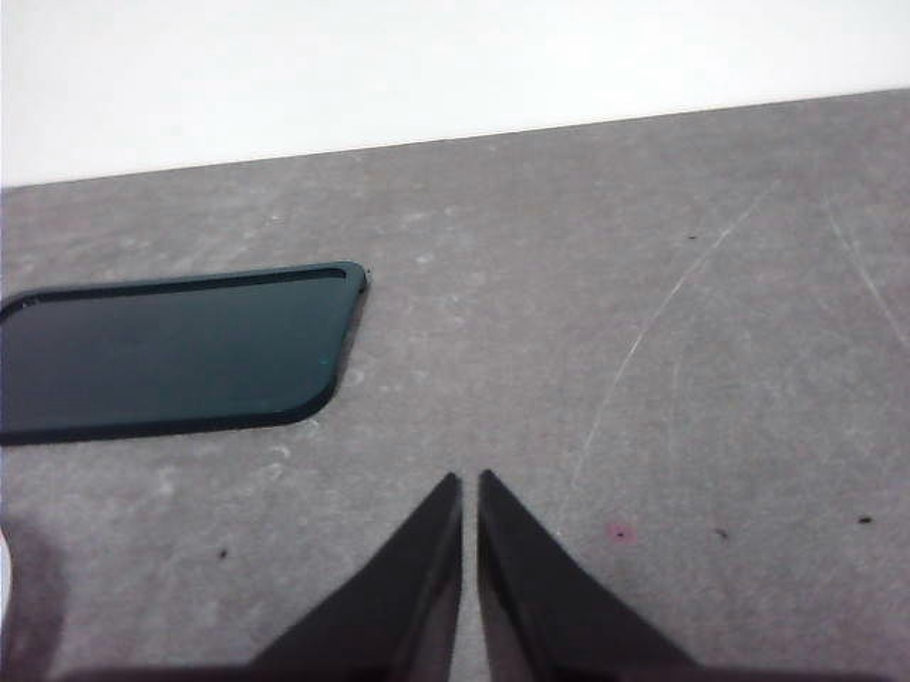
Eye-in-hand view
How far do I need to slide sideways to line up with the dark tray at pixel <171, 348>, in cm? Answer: Around 18.0 cm to the left.
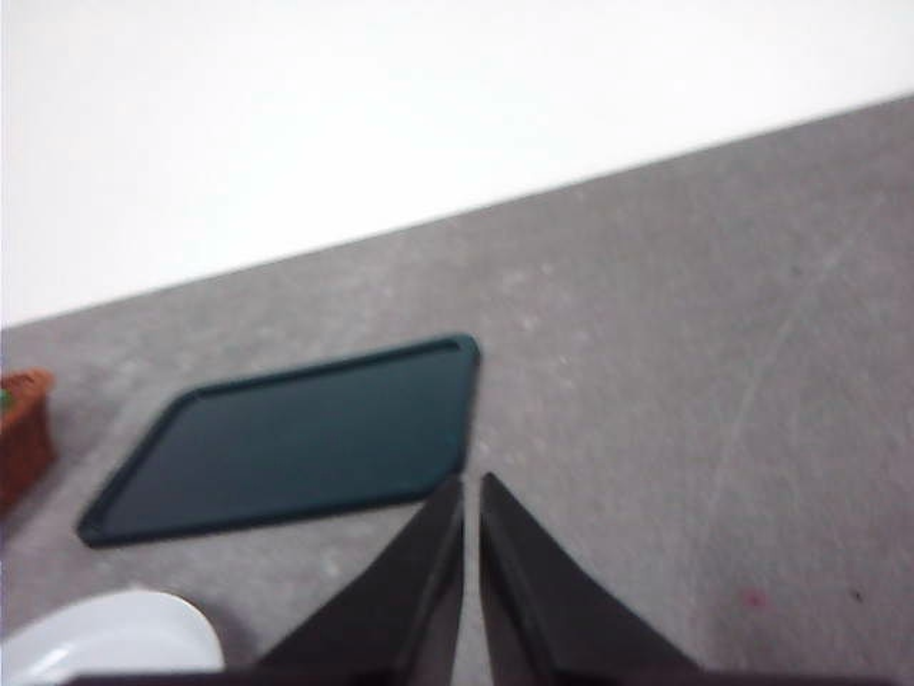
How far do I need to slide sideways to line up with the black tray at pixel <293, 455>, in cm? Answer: Around 11.7 cm to the left.
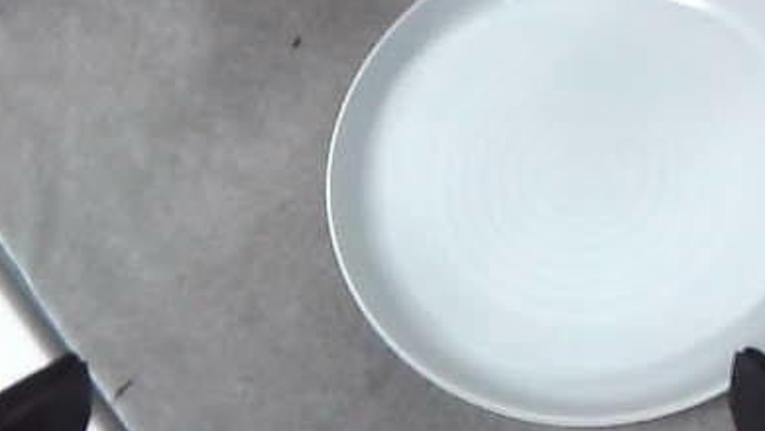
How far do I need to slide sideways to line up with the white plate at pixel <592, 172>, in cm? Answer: Around 6.6 cm to the right.
